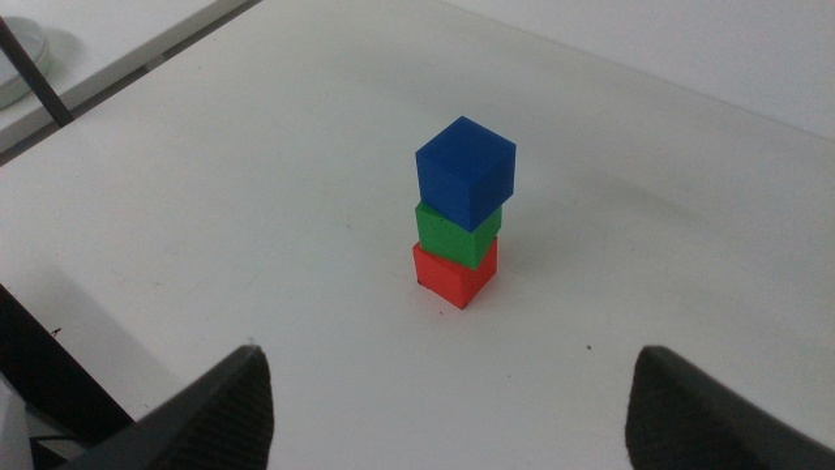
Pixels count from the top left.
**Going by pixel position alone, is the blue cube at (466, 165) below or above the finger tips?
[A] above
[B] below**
A

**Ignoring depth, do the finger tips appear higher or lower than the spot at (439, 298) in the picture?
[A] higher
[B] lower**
B

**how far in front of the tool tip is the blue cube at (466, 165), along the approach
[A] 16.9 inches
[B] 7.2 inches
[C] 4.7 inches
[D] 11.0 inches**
D

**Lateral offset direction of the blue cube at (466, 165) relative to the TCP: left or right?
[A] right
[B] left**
A

